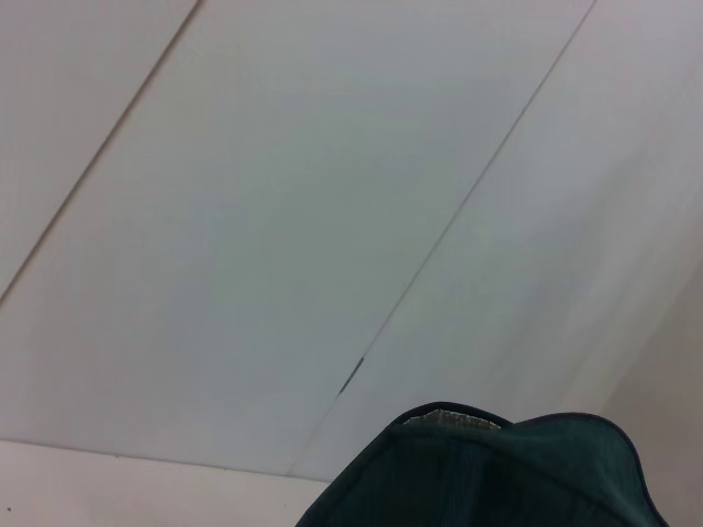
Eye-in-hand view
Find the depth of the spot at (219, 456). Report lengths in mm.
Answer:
597
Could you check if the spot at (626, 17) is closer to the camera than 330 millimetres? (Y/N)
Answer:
N
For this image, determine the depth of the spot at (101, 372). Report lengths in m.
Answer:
0.459
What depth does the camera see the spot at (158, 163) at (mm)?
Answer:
413
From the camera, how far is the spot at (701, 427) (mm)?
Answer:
1546
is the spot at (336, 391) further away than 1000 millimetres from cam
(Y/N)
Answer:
N
